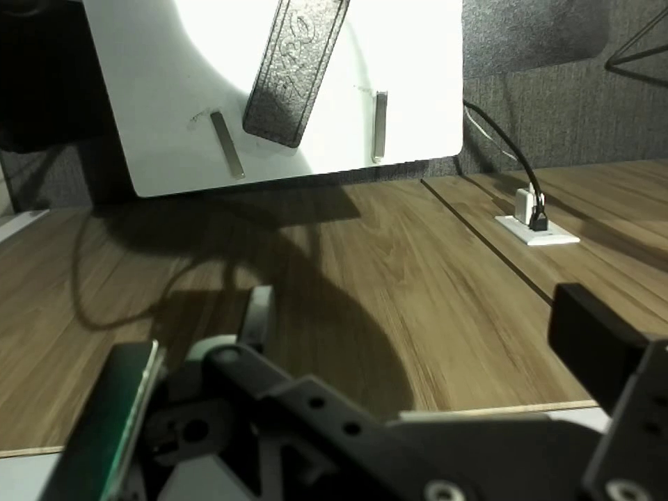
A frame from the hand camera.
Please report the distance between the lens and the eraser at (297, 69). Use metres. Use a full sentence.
Seen from the camera, the eraser at (297, 69) lies at a depth of 0.406 m.
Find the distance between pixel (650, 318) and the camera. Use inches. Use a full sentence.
Pixel (650, 318) lies at roughly 23.0 in from the camera.
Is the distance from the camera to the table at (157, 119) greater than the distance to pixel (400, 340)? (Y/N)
N.
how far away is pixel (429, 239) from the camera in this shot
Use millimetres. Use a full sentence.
Measured from the camera, pixel (429, 239) is 867 mm away.
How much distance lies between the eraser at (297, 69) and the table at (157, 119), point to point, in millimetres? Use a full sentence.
The real-world distance between the eraser at (297, 69) and the table at (157, 119) is approximately 133 mm.
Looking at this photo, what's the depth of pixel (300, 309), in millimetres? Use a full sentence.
Pixel (300, 309) appears at a camera distance of 663 mm.
